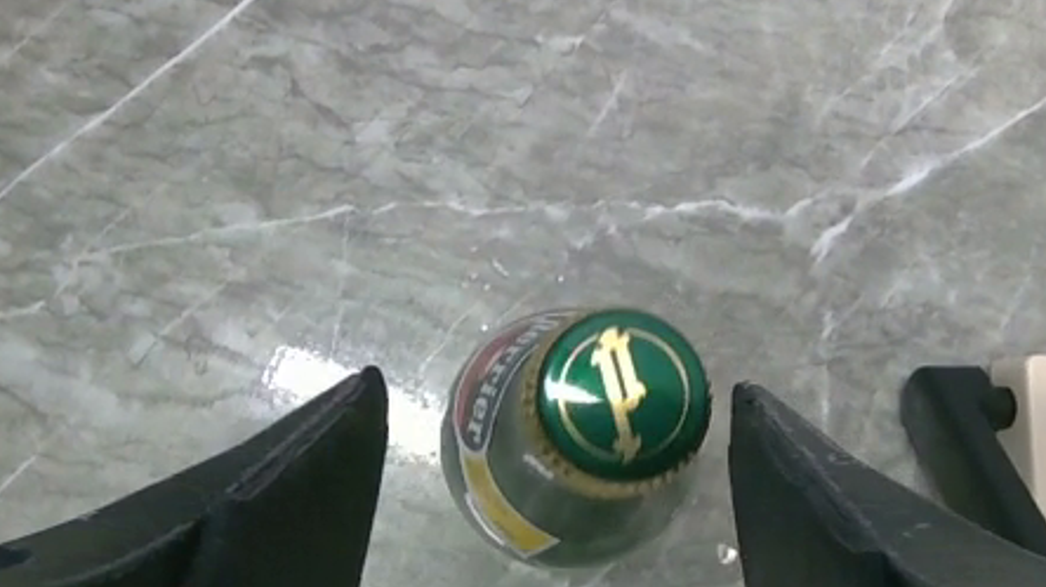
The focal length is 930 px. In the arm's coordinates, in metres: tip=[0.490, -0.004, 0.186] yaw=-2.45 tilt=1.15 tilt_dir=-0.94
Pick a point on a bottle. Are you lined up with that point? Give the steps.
Bottle: at (578, 416)
Going straight down, the gripper lands at: (556, 400)
Offset right in the picture ~ 0.001 m
Offset up in the picture ~ -0.005 m
Picture right, in the arm's axes = (cos(yaw), sin(yaw)) = (cos(-2.45), sin(-2.45)) = (-0.770, -0.638)
Picture up, in the arm's axes = (-sin(yaw), cos(yaw)) = (0.638, -0.770)
Move = offset right * picture right + offset up * picture up = 0.001 * (-0.770, -0.638) + (-0.005) * (0.638, -0.770) = (-0.004, 0.003) m
Goal = tip + move = (0.490, -0.004) + (-0.004, 0.003) = (0.486, -0.001) m
Distance to move = sqrt((-0.004)**2 + 0.003**2) = 0.005 m
Lined up (within 0.02 m)? 0.005 < 0.02, so yes
